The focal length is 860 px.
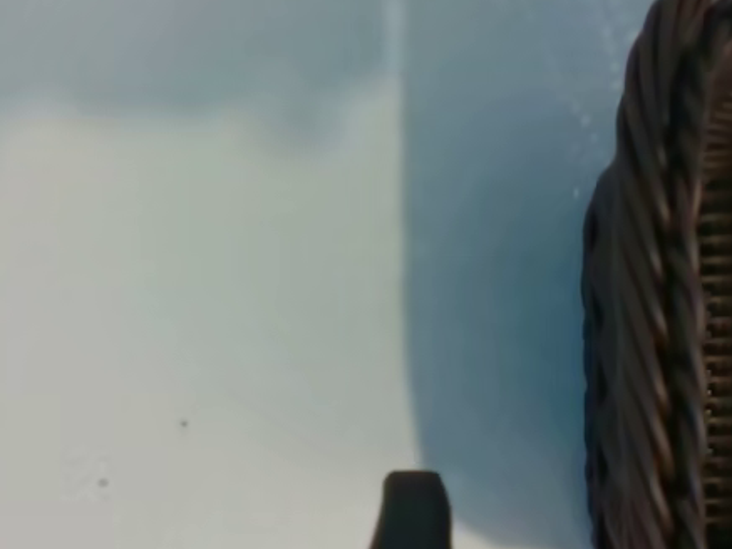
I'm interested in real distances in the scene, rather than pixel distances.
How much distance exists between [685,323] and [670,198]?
1.8cm

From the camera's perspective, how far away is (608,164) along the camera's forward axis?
0.574ft

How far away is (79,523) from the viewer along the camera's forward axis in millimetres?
167

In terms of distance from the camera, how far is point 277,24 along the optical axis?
0.16 meters

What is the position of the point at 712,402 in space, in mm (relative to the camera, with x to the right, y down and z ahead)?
(66, 24, 171)

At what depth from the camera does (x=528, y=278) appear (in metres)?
0.17

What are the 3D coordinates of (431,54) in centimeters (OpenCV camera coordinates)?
(1.3, -4.3, 16.7)

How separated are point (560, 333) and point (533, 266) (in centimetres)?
1.5

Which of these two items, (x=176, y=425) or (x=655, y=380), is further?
(x=176, y=425)

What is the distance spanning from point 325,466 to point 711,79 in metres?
0.10

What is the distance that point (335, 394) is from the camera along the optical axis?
6.76 inches

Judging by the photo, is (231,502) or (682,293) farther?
(231,502)

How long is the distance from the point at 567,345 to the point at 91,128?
4.02 inches

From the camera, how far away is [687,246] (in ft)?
0.41

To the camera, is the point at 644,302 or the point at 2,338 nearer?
the point at 644,302

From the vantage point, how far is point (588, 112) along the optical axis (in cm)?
17.3

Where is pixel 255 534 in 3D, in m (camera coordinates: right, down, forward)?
(-0.022, 0.051, 0.173)

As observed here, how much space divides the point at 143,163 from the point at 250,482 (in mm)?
65

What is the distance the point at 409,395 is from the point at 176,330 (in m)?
0.05

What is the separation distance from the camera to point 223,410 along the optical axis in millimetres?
169

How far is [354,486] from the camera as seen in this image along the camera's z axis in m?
0.17
